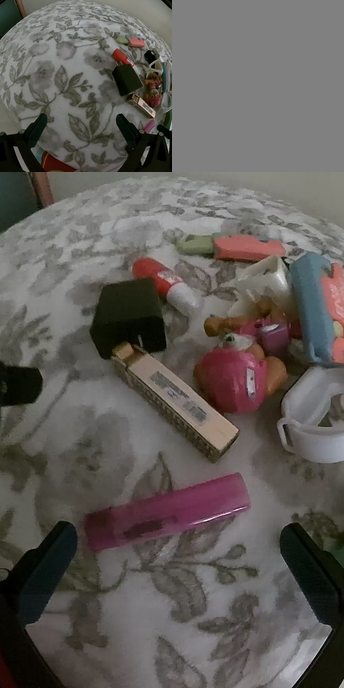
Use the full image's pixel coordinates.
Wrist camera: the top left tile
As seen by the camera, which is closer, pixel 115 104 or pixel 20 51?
pixel 115 104

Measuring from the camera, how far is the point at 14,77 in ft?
0.468

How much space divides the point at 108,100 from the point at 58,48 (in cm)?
15.5

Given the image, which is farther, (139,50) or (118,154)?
(139,50)

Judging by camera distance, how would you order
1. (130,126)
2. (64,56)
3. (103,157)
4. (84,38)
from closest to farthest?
(130,126) → (103,157) → (64,56) → (84,38)

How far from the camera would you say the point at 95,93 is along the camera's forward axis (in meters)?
0.144

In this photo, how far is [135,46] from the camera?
185 mm

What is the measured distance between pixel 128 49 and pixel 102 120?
0.625 ft

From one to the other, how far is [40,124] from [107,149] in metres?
0.125

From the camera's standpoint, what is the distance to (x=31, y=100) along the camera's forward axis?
0.431 ft

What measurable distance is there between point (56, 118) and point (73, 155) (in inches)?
3.04

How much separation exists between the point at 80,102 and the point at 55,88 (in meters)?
0.052

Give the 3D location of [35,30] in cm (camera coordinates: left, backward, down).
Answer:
(17.2, -19.6, -20.1)

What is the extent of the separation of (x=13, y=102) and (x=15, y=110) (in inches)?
0.82

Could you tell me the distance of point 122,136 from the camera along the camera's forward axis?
0.122 m

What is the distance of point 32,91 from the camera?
0.449 ft

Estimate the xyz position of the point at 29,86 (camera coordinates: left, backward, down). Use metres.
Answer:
(0.116, -0.139, 0.000)

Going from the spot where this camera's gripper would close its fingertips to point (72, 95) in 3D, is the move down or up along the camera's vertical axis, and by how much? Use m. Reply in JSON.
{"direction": "up", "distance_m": 0.026}

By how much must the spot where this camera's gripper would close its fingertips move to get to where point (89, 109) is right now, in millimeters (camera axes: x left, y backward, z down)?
(-15, -7, -3)

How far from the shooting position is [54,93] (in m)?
0.139

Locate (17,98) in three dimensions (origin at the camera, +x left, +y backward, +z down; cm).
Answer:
(14.7, -12.9, 2.5)

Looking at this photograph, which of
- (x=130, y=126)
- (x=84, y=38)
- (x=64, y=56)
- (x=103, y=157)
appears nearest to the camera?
(x=130, y=126)

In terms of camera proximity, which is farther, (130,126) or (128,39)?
(128,39)

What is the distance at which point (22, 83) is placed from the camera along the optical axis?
5.50 inches

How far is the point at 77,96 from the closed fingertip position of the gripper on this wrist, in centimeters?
2.9

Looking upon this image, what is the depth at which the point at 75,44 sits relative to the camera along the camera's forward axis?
0.573 feet

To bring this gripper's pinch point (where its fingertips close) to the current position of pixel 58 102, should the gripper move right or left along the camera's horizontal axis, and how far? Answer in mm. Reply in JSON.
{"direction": "left", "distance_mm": 41}
